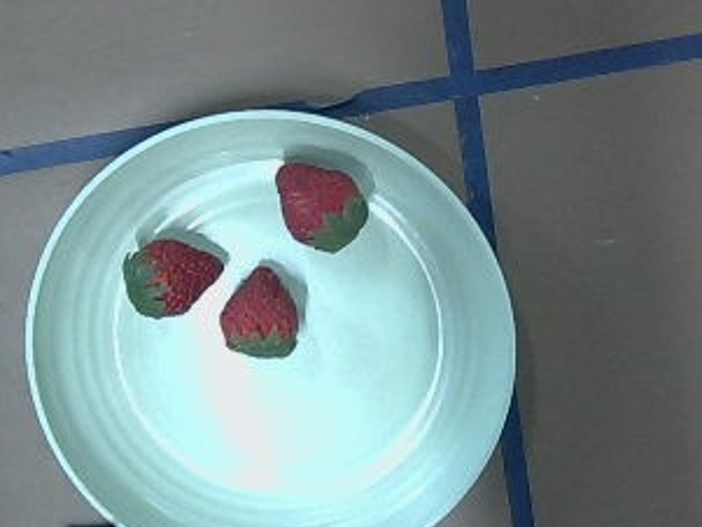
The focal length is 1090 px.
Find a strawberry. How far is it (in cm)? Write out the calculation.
Pixel: (323, 208)
Edge pixels: (280, 198), (364, 219)
Span in pixels = √((364 − 280)² + (219 − 198)²) = 87 px
True span ≈ 3.3 cm
Depth = focal length × true span ÷ span in pixels = 1090 × 3.3 ÷ 87 = 41.3 cm
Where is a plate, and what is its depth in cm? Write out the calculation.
Pixel: (292, 467)
Edge pixels: (26, 346), (514, 346)
Span in pixels = 514 − 26 = 488 px
True span ≈ 19.5 cm
Depth = focal length × true span ÷ span in pixels = 1090 × 19.5 ÷ 488 = 43.6 cm
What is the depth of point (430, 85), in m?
0.44
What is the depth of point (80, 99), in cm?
43.8
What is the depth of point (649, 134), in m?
0.44
